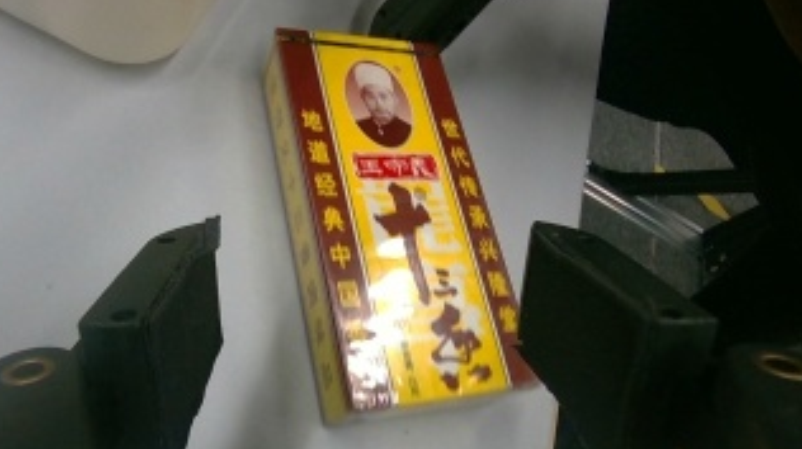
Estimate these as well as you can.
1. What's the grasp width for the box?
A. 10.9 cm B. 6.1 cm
B. 6.1 cm
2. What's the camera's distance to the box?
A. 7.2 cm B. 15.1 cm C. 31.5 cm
B. 15.1 cm
